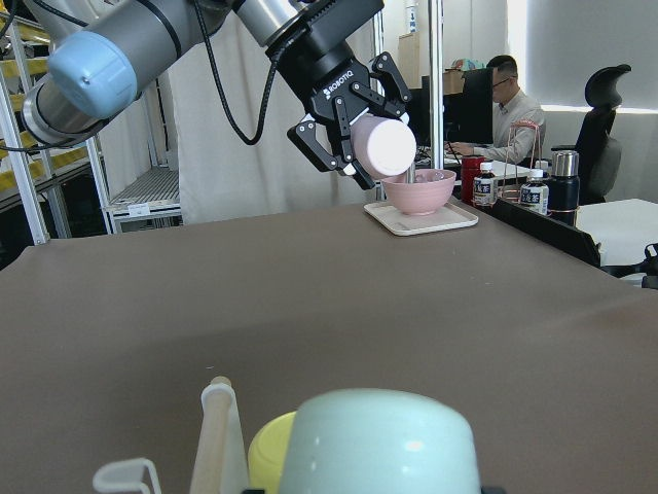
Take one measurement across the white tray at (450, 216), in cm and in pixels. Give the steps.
Actual span ≈ 24.9 cm
Edges: (375, 218), (477, 220)
Span in the image = √((477 − 375)² + (220 − 218)²) = 102 px
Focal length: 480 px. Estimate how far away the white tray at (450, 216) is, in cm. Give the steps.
Distance = focal length × actual span / span in the image = 480 × 24.9 / 102 = 117.2 cm
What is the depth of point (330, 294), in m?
0.834
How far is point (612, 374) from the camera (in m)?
0.548
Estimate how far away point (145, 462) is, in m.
0.264
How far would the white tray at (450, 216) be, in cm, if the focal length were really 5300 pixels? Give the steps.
Distance = focal length × actual span / span in the image = 5300 × 24.9 / 102 = 1293.8 cm
